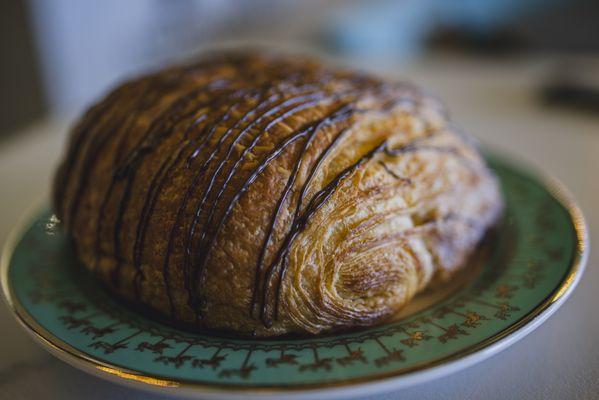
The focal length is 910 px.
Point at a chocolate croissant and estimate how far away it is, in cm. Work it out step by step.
Position in the image: (272, 194)
Edges: (56, 188), (500, 203)
Span in the image = √((500 - 56)² + (203 - 188)²) = 444 px
Actual span ≈ 11.5 cm
Depth = focal length × actual span / span in the image = 910 × 11.5 / 444 = 23.6 cm
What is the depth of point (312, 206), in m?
0.224
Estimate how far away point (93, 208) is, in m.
0.252
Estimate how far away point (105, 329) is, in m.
0.224
